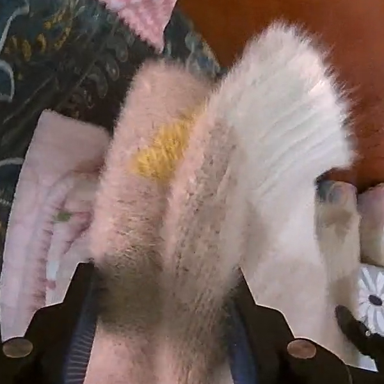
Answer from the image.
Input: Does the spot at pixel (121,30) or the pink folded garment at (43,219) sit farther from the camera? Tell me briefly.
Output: The spot at pixel (121,30).
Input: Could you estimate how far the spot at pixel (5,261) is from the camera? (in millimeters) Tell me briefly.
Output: Around 211 mm.
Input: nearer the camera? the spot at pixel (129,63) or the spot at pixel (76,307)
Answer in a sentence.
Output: The closer one is the spot at pixel (76,307).
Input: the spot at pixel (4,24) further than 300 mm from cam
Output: No
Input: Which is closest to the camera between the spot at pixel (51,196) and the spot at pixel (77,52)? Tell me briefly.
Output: Closer: the spot at pixel (51,196)
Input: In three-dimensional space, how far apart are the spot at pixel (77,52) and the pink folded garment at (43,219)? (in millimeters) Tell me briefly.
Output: ~134 mm
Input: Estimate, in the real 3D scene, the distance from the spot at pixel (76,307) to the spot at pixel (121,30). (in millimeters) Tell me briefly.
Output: 296 mm or so.
